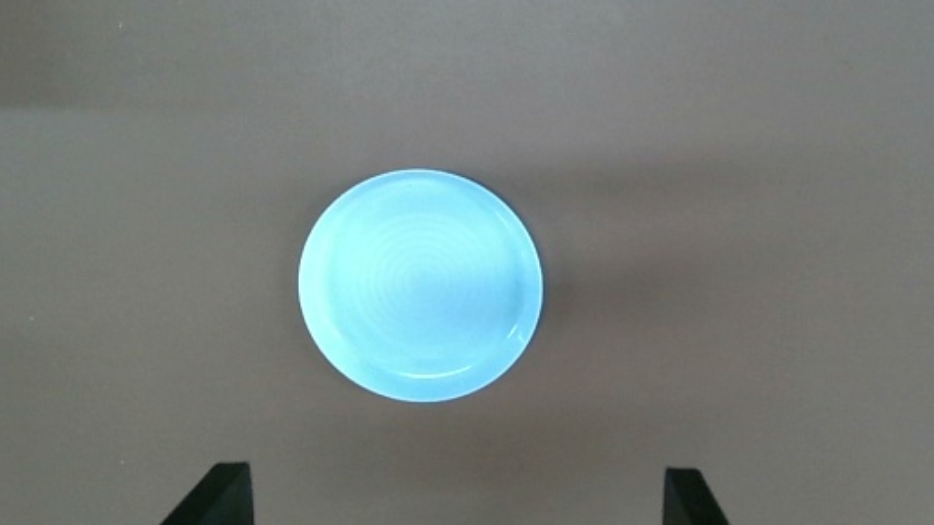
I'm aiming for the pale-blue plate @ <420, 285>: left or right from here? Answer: left
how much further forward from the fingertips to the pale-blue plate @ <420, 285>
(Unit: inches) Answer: 14.9in
